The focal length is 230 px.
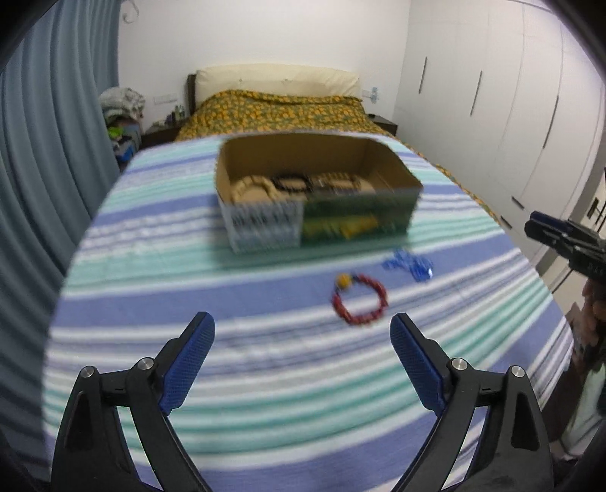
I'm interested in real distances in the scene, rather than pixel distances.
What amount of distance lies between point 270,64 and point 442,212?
2198mm

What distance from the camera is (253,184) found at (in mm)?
402

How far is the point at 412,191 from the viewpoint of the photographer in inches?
11.55

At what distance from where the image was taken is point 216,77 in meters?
1.600

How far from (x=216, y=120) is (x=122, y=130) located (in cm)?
91.0

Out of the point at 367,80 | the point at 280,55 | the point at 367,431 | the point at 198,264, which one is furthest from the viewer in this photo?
the point at 367,80

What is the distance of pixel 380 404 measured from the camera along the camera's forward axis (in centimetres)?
17.8

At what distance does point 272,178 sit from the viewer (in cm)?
43.0

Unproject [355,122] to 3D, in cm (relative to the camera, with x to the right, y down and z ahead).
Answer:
(50.1, -118.4, 187.3)

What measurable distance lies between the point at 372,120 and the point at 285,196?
242.0 centimetres

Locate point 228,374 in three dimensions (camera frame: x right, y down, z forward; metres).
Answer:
(-0.068, 0.116, 0.191)

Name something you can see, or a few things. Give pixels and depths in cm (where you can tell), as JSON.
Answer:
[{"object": "striped cloth", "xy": [152, 273], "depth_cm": 26.2}, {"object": "open cardboard box", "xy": [402, 172], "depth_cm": 36.3}, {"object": "red bead bracelet", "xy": [360, 301]}]

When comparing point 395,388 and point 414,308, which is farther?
point 414,308

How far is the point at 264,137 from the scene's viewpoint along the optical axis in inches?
14.74

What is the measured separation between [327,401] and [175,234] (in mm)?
301

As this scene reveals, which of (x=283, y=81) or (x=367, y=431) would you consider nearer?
(x=367, y=431)

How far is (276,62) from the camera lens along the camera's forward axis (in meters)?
1.729

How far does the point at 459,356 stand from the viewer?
0.214 meters
